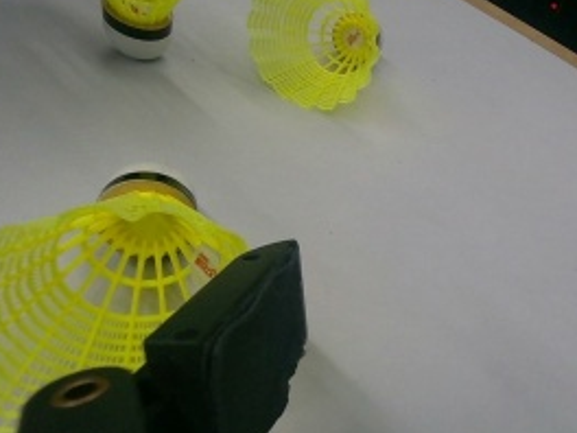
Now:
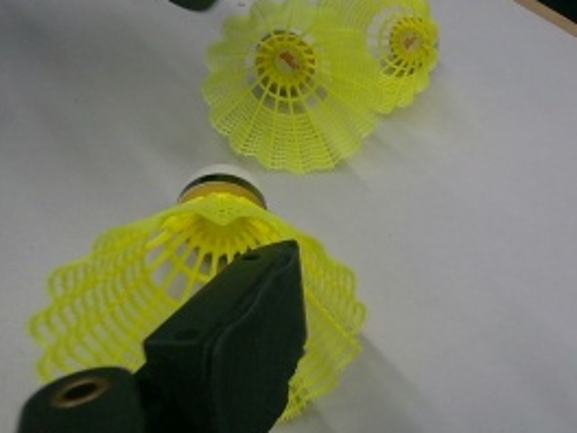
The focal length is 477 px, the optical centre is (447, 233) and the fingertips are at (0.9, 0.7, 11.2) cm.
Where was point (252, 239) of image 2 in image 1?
[181, 240]
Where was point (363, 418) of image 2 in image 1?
[310, 420]
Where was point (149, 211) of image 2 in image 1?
[56, 209]
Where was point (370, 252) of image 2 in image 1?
[311, 251]
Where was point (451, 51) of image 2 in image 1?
[398, 48]
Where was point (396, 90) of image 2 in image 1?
[339, 86]
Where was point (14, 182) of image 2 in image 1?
out of view
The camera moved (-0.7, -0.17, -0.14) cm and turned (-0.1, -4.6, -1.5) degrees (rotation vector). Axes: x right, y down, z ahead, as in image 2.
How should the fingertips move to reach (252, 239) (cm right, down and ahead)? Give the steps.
In image 1: (181, 240)
Lens distortion: small
Corrected for the turn = (181, 240) rotated by (0.1, 4.6, 1.5) degrees = (229, 233)
Shift in x = 229 - 252 = -23 px
Pixels from centre = 229 - 447 = -218 px
Depth = (focal length * move right - pixels from centre * move ahead) / shift = (477 * (-0.7) - (-218) * (-0.14)) / (-23) = (-333.9 - 30.52) / (-23) = -364.42 / (-23) = 15.8 cm
Right of the camera = (x - centre x) * depth / focal length = (252 - 447) * 15.8 / 477 = -6.5 cm
Down from the camera = (y - centre y) * depth / focal length = (239 - 233) * 15.8 / 477 = 0.2 cm
From the fingertips = (right, down, depth) - fingertips = (-6.5, 0.2, 15.8) - (0.9, 0.7, 11.2) = (-7.4, -0.5, 4.6) cm
Between the fingers? no
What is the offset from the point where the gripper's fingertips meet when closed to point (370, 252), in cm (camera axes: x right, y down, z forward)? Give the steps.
In image 1: (311, 251)
Lens distortion: small
Corrected for the turn = (311, 251) rotated by (0.1, 4.6, 1.5) degrees = (351, 247)
Shift in x = 351 - 370 = -19 px
Pixels from centre = 351 - 447 = -96 px
Depth = (focal length * move right - pixels from centre * move ahead) / shift = (477 * (-0.7) - (-96) * (-0.14)) / (-19) = (-333.9 - 13.44) / (-19) = -347.34 / (-19) = 18.3 cm
Right of the camera = (x - centre x) * depth / focal length = (370 - 447) * 18.3 / 477 = -3.0 cm
Down from the camera = (y - centre y) * depth / focal length = (252 - 233) * 18.3 / 477 = 0.7 cm
From the fingertips = (right, down, depth) - fingertips = (-3.0, 0.7, 18.3) - (0.9, 0.7, 11.2) = (-3.9, 0.0, 7.1) cm
Between the fingers? no
